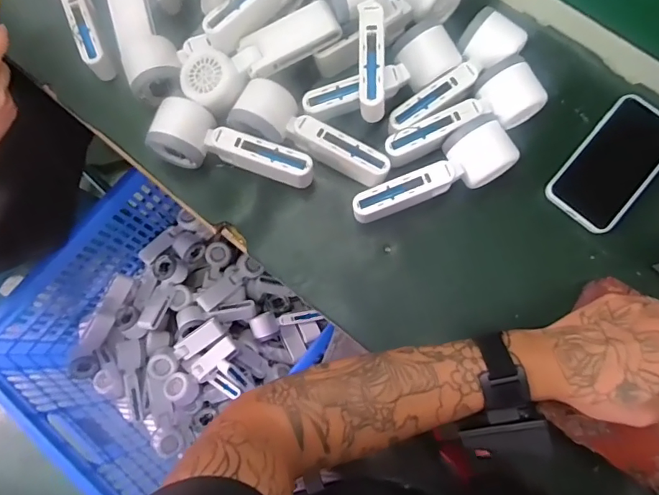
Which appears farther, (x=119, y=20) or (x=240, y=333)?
(x=240, y=333)

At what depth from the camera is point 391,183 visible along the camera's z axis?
1.529 ft

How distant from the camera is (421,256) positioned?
1.615ft

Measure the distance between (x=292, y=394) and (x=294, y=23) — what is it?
1.171ft

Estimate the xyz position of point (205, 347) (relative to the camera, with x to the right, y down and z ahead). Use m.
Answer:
(-0.252, 0.204, 0.981)

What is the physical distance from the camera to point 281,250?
49.2 cm

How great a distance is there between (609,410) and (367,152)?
297 mm

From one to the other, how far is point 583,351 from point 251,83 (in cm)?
38.1

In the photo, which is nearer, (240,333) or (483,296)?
(483,296)

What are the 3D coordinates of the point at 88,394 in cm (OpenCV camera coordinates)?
(-47.5, 29.0, 95.2)

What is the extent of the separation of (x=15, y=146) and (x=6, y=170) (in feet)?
0.129

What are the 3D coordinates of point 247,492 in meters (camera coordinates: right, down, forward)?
(-0.052, 0.153, 0.302)

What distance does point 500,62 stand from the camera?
480 mm

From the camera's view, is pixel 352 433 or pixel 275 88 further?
pixel 275 88

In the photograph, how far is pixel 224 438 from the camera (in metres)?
0.341

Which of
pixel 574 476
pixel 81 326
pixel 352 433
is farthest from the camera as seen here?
pixel 81 326

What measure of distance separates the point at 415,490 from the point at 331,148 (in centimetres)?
39.5

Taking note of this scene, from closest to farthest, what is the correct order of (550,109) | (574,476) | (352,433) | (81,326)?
(352,433)
(574,476)
(550,109)
(81,326)

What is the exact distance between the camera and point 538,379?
369mm

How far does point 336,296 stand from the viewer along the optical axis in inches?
18.75

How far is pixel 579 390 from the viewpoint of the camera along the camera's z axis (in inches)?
14.35

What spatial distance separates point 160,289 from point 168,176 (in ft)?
1.857

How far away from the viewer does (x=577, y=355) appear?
1.208ft
